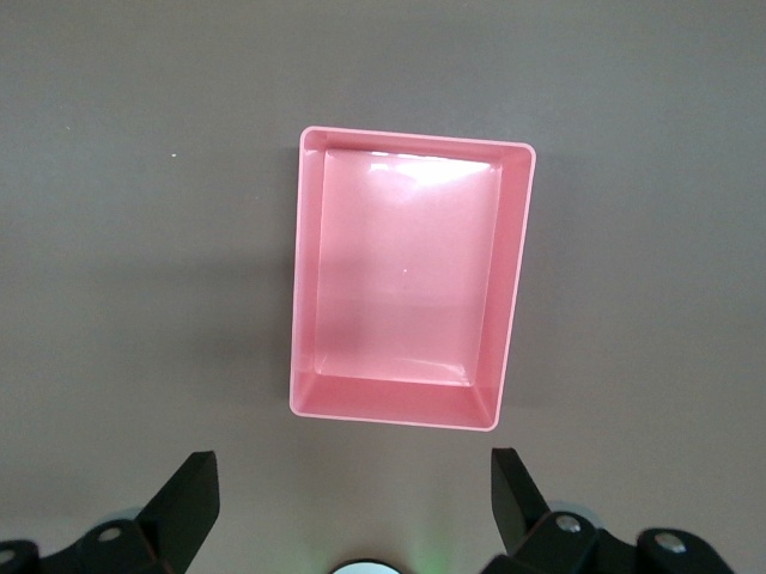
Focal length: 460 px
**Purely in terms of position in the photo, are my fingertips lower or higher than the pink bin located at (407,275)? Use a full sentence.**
The fingertips are lower in the photo.

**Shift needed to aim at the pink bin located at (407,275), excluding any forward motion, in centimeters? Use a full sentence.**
In the wrist camera view, aligning the jaws with the pink bin located at (407,275) takes a move of 4.3 centimeters right and 2.6 centimeters up.

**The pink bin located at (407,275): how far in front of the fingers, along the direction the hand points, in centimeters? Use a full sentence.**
Looking down the gripper's axis, the fingertips are behind the pink bin located at (407,275) by 43.8 centimeters.

